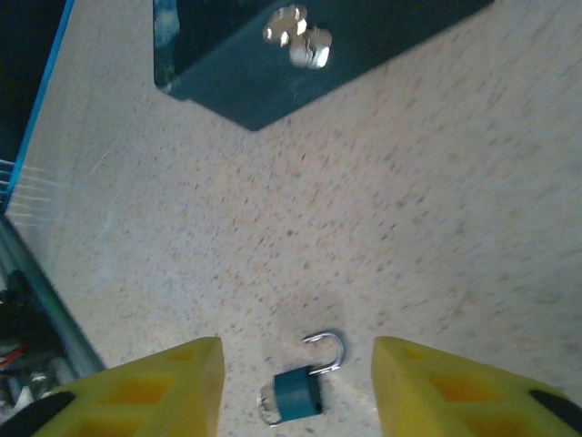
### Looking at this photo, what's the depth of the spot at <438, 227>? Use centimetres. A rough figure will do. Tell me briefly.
It's roughly 17 cm from the lens.

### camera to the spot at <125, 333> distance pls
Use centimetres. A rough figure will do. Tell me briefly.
31 cm, roughly.

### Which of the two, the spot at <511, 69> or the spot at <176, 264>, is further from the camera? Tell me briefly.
That would be the spot at <176, 264>.

